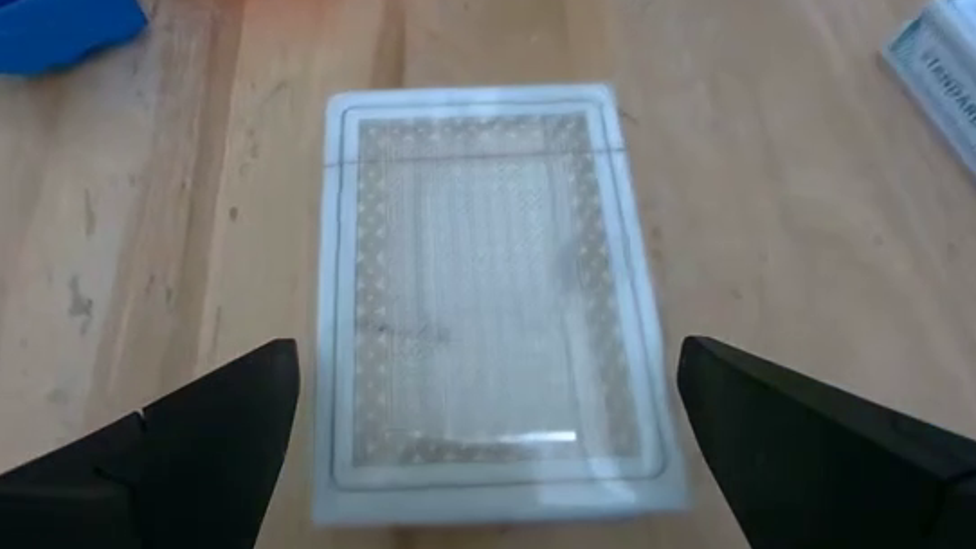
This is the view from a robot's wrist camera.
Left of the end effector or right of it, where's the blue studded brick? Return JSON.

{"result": "left"}

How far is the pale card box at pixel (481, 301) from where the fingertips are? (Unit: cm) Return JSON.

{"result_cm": 1.1}

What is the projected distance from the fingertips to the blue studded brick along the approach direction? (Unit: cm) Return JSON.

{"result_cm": 5.8}

